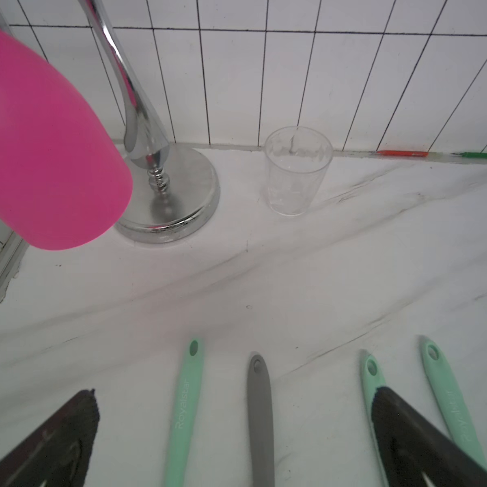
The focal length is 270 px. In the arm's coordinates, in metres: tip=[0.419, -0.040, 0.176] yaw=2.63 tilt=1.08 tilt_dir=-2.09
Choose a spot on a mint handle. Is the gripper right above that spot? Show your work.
Mint handle: at (189, 381)
Where the gripper would land: (226, 428)
Offset right in the image: about -0.032 m
Offset up in the image: about 0.033 m
Image right, in the arm's axes = (cos(yaw), sin(yaw)) = (cos(2.63), sin(2.63)) = (-0.872, 0.490)
Image up, in the arm's axes = (-sin(yaw), cos(yaw)) = (-0.490, -0.872)
Move = offset right * image right + offset up * image up = -0.032 * (-0.872, 0.490) + 0.033 * (-0.490, -0.872) = (0.012, -0.044) m
Target = tip + move = (0.419, -0.040) + (0.012, -0.044) = (0.431, -0.084) m
Length of the move = sqrt(0.012^2 + (-0.044)^2) = 0.046 m
Lined up (within 0.02 m)? 0.046 >= 0.02, so no
